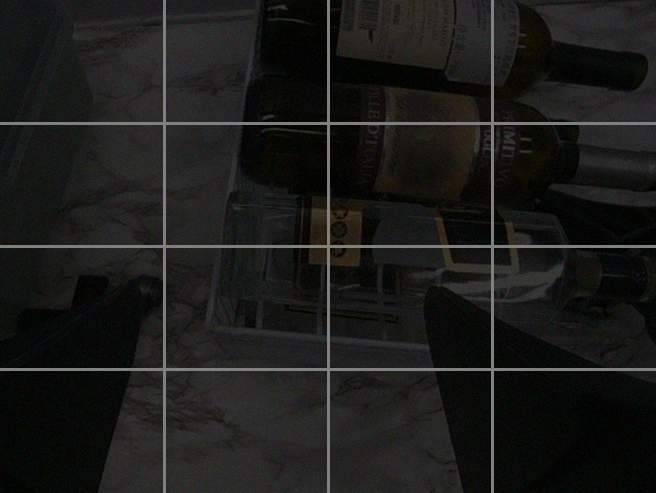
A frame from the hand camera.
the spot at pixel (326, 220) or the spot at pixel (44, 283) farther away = spot at pixel (44, 283)
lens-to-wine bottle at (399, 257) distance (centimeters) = 27.2
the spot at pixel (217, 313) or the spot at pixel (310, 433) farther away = spot at pixel (310, 433)
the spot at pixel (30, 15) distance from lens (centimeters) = 36.3
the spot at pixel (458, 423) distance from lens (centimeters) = 12.1
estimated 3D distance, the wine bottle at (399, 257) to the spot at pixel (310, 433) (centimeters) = 20.3
